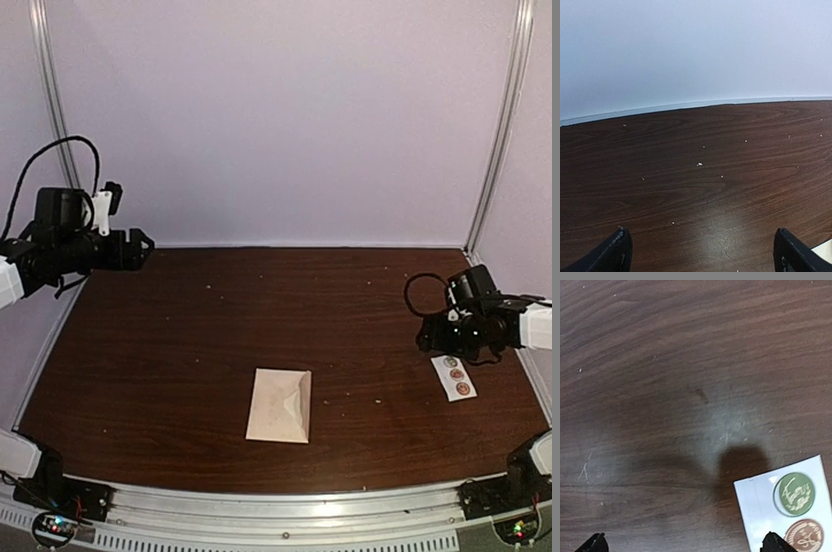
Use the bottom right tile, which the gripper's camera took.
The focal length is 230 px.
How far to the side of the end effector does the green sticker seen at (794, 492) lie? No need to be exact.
8 cm right
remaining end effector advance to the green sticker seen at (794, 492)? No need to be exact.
5 cm
